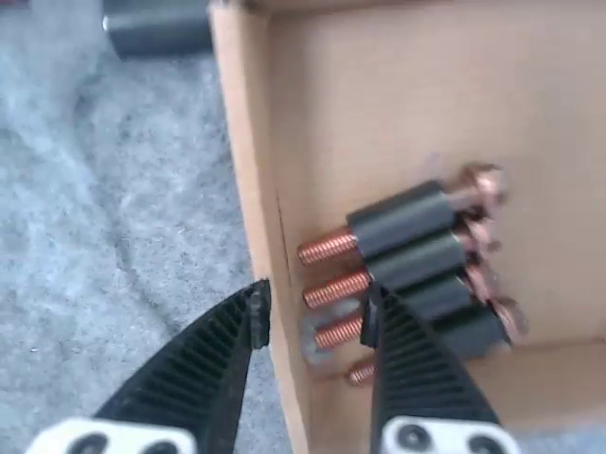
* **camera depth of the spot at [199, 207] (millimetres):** 167
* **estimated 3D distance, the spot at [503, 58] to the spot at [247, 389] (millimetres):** 174
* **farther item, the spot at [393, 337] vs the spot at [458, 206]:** spot at [458, 206]
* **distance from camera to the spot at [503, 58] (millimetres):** 159
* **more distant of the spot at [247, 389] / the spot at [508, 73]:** spot at [247, 389]
